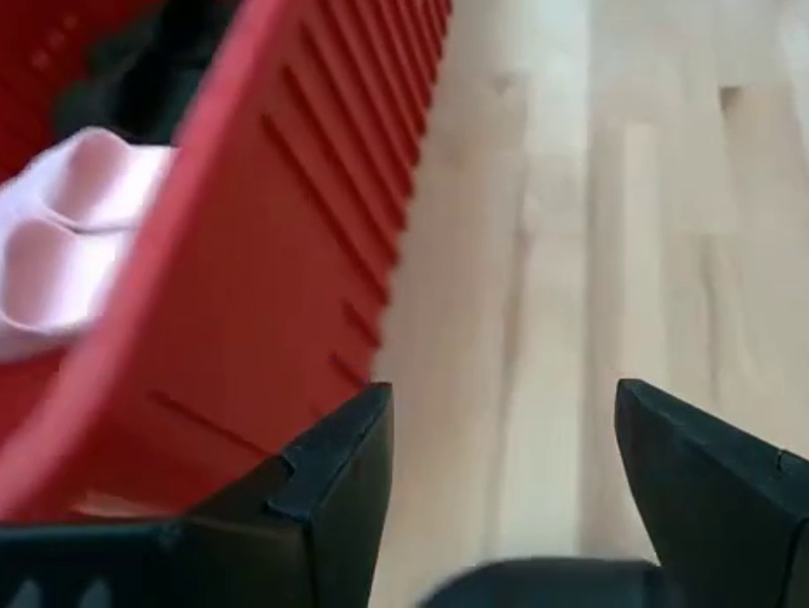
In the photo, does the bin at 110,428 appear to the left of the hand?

yes

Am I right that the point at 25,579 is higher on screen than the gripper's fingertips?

no

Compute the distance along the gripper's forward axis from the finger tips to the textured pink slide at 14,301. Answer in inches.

11.2 in

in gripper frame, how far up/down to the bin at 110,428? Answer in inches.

1.3 in down

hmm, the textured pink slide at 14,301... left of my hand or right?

left

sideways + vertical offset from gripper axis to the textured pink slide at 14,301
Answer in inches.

13.0 in left; 3.3 in down

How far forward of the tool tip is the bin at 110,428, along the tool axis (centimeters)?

4.0 cm

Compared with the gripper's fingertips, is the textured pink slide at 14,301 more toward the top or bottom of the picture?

top

